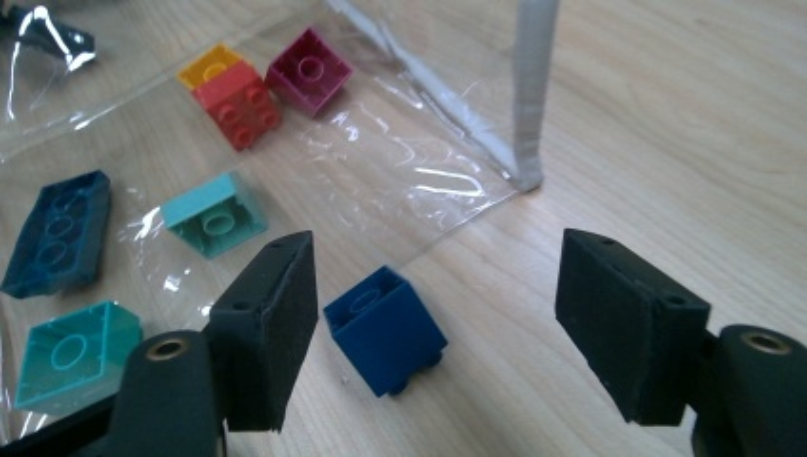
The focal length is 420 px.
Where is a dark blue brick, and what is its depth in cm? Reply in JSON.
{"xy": [385, 328], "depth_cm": 13.9}
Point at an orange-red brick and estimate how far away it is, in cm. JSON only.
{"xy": [238, 103], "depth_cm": 20.4}
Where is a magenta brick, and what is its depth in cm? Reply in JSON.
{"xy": [309, 69], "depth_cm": 21.7}
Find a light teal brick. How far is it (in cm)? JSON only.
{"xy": [214, 214], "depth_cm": 17.7}
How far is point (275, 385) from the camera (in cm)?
7.1
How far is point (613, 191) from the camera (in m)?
0.181
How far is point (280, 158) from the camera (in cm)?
21.6
